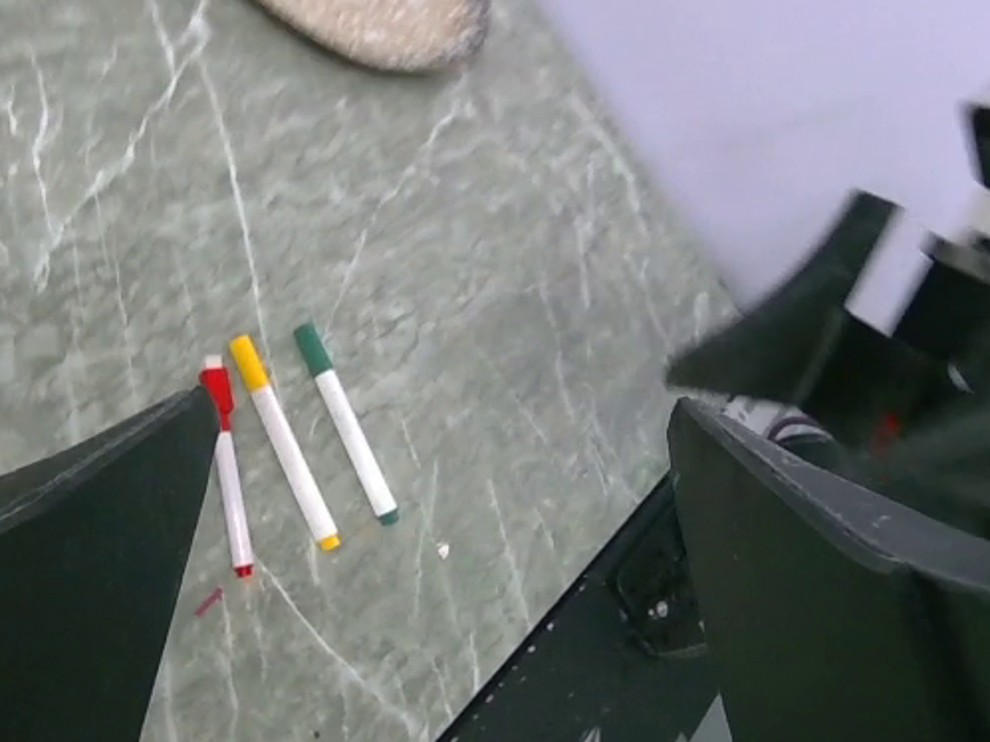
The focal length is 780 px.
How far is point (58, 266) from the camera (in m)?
0.39
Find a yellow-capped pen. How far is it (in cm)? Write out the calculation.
Position in the image: (245, 354)
Edge pixels: (238, 337), (331, 547)
Span in pixels = sqrt((331 - 238)**2 + (547 - 337)**2) = 230 px
True span ~ 12.2 cm
Depth = focal length * true span / span in pixels = 780 * 12.2 / 230 = 41.4 cm
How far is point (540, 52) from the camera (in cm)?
72.1
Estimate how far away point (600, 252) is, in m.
0.65
